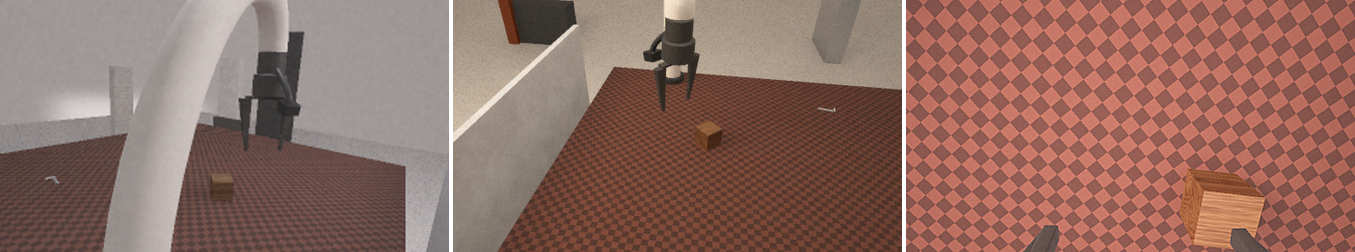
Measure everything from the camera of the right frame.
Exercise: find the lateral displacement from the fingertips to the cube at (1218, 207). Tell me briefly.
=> Something like 0.071 metres right.
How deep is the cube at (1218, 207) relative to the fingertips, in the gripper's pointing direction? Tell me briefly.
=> Still 0.084 metres.
